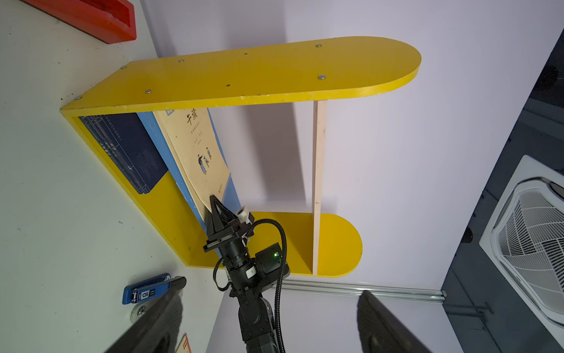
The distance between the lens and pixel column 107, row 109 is 315 mm.
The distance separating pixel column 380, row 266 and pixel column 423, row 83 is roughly 657 mm.
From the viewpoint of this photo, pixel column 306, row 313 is 926 mm away.
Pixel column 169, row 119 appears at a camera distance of 370 mm.
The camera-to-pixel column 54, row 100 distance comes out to 320 mm.
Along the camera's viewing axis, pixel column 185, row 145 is 419 mm out.
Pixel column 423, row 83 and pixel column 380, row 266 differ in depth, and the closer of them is pixel column 423, row 83.
